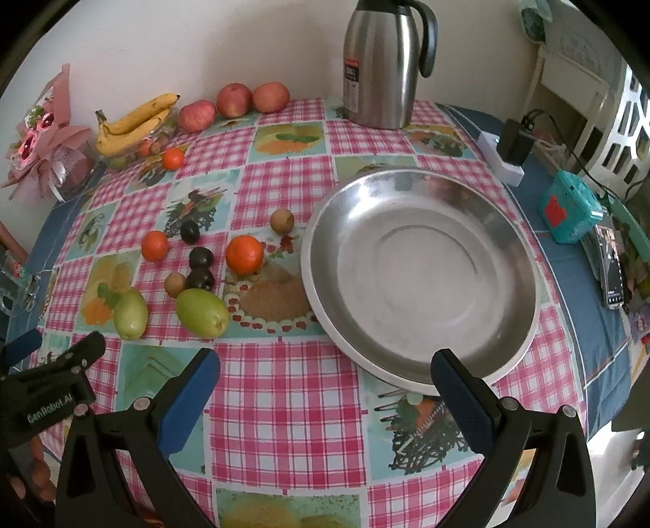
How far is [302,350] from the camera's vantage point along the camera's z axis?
198mm

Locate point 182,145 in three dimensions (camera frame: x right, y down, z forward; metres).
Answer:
(-0.279, -0.264, 0.379)

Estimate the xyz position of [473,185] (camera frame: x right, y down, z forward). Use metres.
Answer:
(0.210, -0.133, 0.288)

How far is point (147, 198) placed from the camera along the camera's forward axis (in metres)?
0.309

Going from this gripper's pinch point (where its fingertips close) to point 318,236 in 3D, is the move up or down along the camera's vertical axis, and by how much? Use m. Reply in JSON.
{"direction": "up", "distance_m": 0.075}

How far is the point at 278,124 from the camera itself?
37.3cm

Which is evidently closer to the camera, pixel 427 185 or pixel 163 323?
pixel 163 323

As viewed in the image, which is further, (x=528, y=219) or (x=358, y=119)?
(x=358, y=119)

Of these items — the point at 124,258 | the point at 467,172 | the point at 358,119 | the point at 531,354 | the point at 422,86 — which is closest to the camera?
the point at 531,354

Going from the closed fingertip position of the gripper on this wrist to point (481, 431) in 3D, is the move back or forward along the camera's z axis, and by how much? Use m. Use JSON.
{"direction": "back", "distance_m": 0.072}

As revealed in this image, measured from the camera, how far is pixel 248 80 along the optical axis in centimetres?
38.3

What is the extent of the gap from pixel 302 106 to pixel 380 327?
0.453m

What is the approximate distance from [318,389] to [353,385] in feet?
0.091

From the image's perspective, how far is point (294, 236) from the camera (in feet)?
0.830

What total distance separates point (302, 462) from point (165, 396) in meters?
0.136

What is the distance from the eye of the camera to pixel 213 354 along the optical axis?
0.321 feet

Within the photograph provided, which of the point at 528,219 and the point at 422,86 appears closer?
the point at 528,219

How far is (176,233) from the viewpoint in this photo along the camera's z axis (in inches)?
10.53

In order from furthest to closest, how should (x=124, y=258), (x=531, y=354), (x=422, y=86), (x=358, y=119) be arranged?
(x=422, y=86) → (x=358, y=119) → (x=124, y=258) → (x=531, y=354)

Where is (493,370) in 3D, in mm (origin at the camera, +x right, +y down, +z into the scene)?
(130, 70, 149)

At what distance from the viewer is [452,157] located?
0.317 meters

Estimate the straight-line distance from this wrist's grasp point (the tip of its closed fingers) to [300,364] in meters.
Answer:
0.073

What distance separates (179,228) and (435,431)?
1.134 ft

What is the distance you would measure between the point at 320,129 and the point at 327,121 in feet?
0.132

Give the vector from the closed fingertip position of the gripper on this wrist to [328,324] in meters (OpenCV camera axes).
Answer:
(0.002, -0.005, 0.044)

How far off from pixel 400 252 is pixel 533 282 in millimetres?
144

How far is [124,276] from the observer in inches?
9.48
